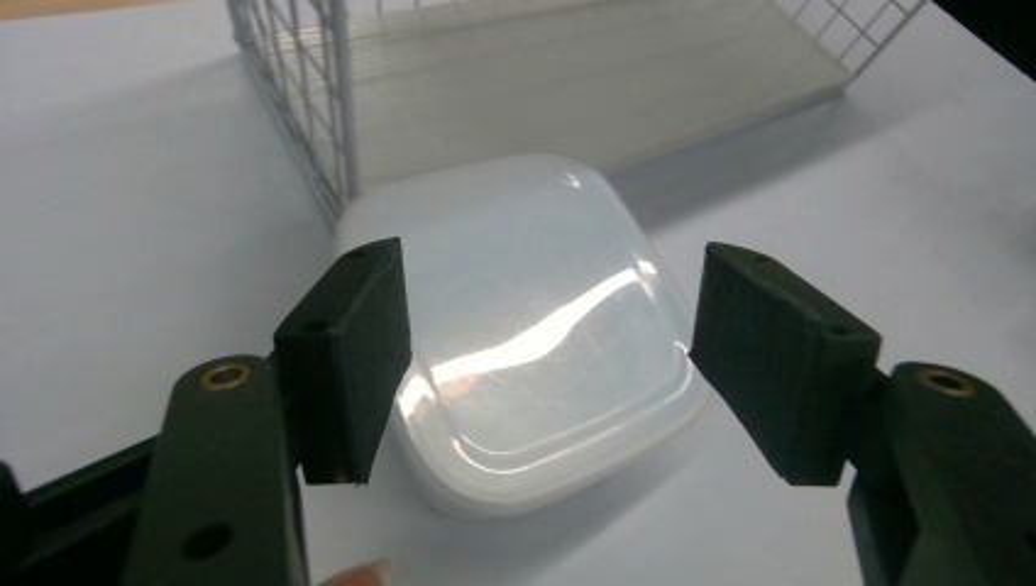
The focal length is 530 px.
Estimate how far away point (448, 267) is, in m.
0.18
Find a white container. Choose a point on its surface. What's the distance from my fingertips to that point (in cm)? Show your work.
Where the fingertips would meet: pixel (541, 270), depth ≈ 10.8 cm
White container: pixel (548, 389), depth ≈ 17.0 cm
Ahead = object depth − fingertip depth = 17.0 − 10.8 = 6.2 cm
Right of the fingertips ≈ 0.5 cm
Down from the fingertips ≈ 3.5 cm
Total distance = √(ahead² + right² + down²) = √(6.2² + 0.5² + 3.5²) = 7.1 cm
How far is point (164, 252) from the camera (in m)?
0.23
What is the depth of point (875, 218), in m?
0.34
